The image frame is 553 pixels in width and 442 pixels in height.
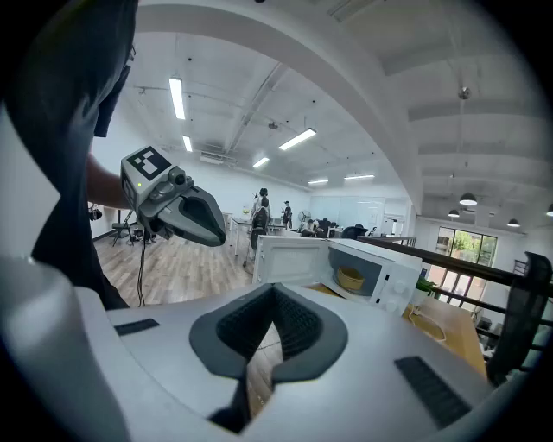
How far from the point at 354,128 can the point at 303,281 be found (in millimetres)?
4020

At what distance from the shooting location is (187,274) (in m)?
1.835

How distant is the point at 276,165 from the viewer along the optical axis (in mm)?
5813

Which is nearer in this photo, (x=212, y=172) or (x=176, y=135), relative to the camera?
(x=176, y=135)

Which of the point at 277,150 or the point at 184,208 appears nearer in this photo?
the point at 184,208

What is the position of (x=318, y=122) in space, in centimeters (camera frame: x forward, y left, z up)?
(291.8, -110.0, 261.2)

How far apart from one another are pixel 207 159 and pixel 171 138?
1.643m

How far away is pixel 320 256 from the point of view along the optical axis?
2.179 ft

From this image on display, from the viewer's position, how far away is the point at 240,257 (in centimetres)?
302.2

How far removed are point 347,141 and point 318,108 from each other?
5.250 ft

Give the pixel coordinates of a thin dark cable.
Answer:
(140, 260)

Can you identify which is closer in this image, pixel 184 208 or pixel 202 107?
pixel 184 208

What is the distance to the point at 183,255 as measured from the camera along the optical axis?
242.9 centimetres

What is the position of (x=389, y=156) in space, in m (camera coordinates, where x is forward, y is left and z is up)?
(1.413, -1.595, 0.905)

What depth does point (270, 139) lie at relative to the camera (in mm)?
4050

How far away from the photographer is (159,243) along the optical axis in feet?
8.660

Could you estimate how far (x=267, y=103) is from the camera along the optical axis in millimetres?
2475

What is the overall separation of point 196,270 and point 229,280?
0.645 m
